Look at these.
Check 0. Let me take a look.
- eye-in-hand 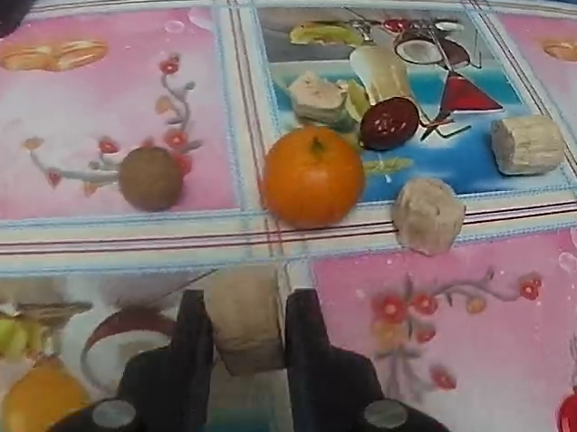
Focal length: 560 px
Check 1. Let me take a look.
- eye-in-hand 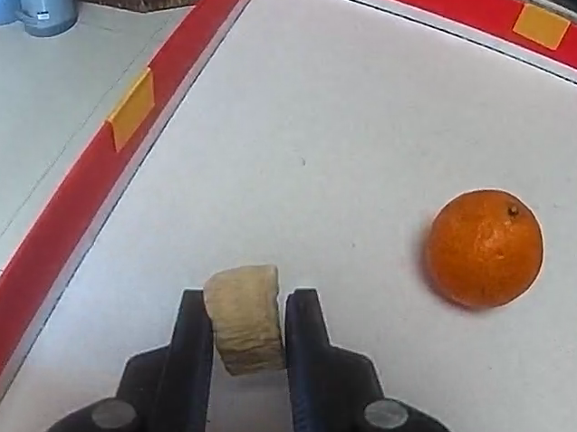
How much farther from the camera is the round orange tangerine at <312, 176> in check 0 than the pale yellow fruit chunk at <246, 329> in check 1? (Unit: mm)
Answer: 72 mm
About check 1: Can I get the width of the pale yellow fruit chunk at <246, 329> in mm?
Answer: 14 mm
